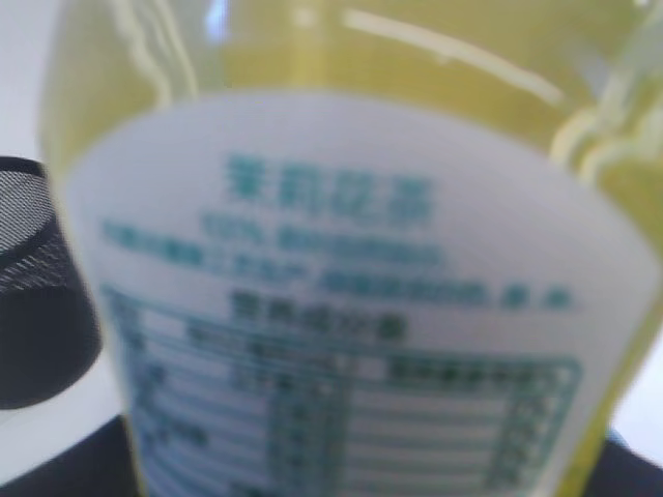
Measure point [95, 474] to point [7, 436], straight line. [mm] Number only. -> 232
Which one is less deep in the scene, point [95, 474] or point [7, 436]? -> point [95, 474]
